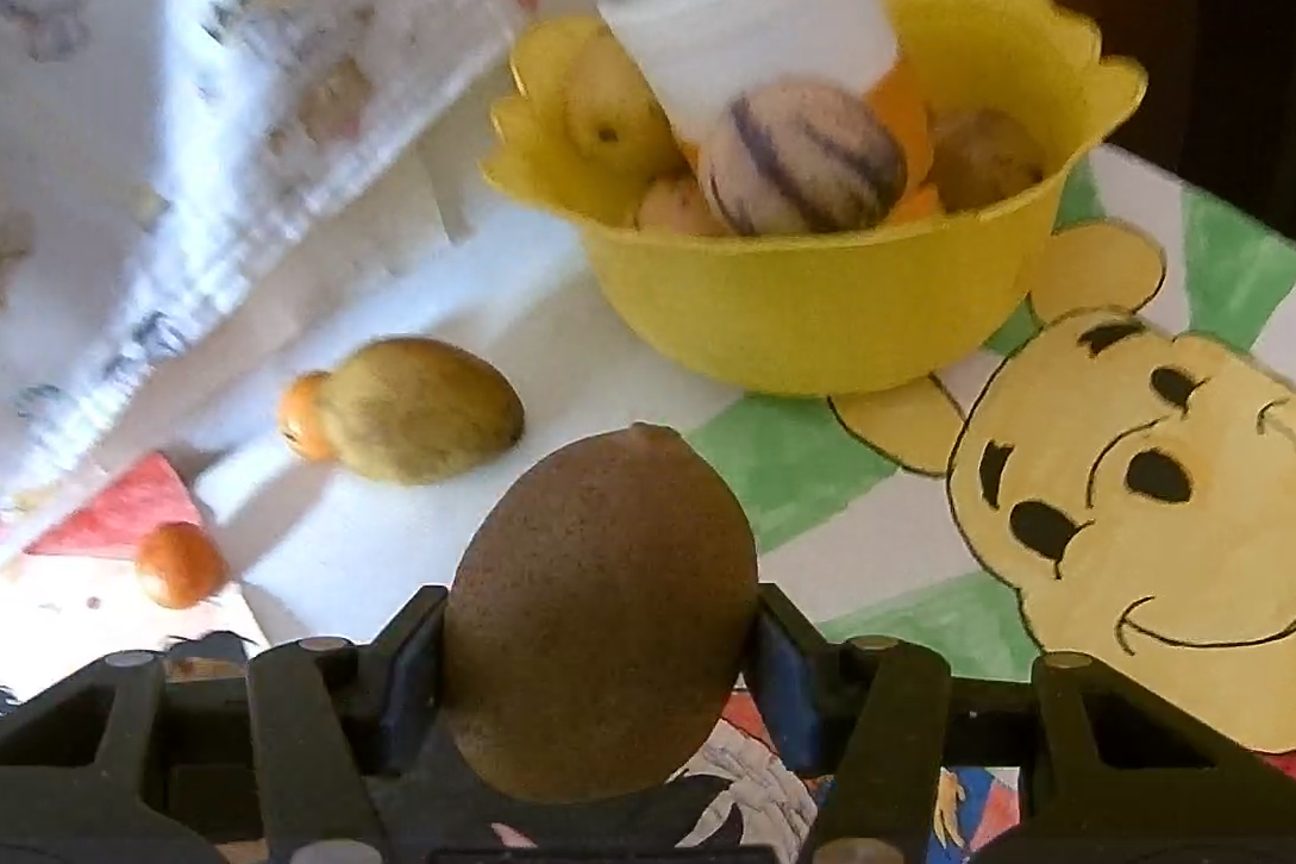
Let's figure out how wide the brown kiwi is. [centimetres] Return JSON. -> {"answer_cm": 4.3}
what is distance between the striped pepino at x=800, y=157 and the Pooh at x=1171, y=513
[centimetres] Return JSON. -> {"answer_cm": 16.1}
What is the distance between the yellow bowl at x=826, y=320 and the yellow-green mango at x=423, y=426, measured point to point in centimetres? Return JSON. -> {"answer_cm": 13.3}
